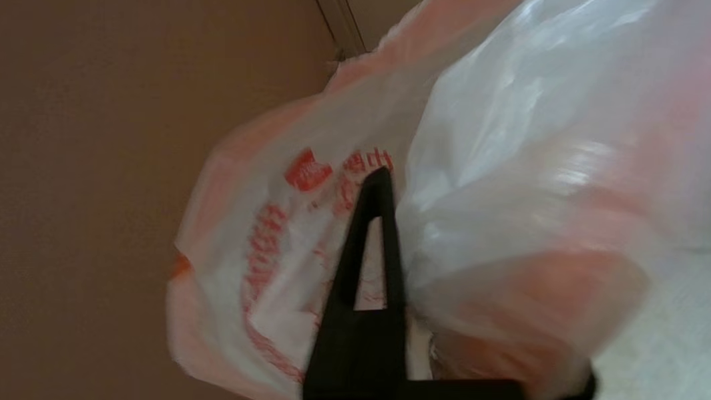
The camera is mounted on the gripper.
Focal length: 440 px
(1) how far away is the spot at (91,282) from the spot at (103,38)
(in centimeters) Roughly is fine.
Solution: approx 21 centimeters
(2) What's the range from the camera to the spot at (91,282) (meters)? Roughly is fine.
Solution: About 0.36 meters from the camera.
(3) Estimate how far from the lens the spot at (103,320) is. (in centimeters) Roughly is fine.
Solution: Maybe 36 centimeters.
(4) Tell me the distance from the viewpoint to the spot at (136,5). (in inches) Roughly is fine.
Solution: I'd say 16 inches.
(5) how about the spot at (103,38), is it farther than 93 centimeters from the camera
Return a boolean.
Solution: false
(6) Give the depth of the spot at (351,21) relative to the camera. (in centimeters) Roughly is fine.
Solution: I'd estimate 83 centimeters.
